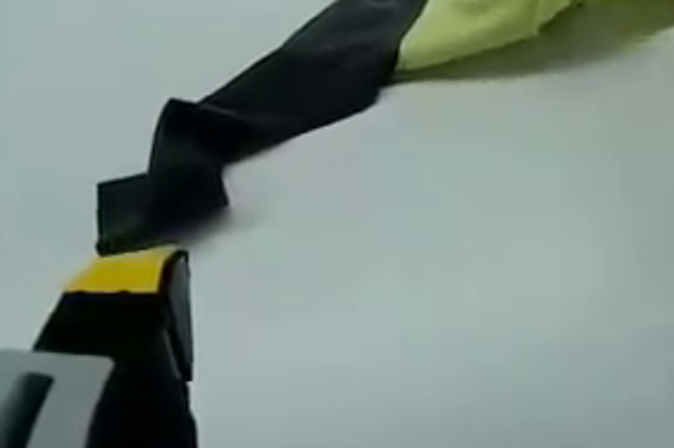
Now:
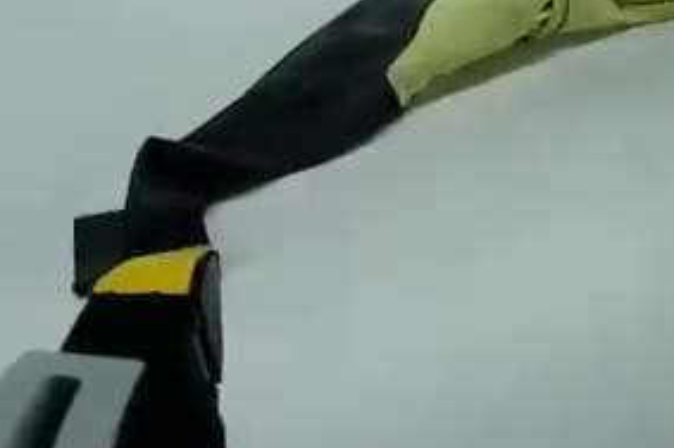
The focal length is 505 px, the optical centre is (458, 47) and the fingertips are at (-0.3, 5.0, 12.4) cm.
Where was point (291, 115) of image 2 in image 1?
[307, 78]
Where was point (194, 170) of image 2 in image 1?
[213, 131]
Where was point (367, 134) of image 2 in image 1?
[381, 100]
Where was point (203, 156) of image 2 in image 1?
[222, 117]
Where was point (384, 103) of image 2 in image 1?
[397, 72]
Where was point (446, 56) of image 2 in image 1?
[457, 30]
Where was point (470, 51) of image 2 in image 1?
[479, 25]
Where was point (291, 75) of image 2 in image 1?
[308, 42]
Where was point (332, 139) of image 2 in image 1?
[346, 103]
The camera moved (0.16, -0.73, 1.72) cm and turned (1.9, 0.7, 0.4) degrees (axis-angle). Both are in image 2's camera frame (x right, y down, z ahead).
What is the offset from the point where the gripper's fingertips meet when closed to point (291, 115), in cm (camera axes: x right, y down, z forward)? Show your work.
In image 1: (307, 78)
Lens distortion: too large to triangulate
Depth by eye ~ 30.1 cm
Right of the camera ~ -10.4 cm
Down from the camera ~ 4.3 cm
Offset = (right, down, depth) - fingertips = (-10.4, 4.3, 30.1) - (-0.3, 5.0, 12.4) = (-10.1, -0.7, 17.7) cm
Between the fingers? no
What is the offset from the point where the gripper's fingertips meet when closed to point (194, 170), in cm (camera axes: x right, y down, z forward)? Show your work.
In image 1: (213, 131)
Lens distortion: too large to triangulate
Depth by eye ~ 24.3 cm
Right of the camera ~ -14.5 cm
Down from the camera ~ 6.7 cm
Offset = (right, down, depth) - fingertips = (-14.5, 6.7, 24.3) - (-0.3, 5.0, 12.4) = (-14.2, 1.7, 11.9) cm
Between the fingers? no
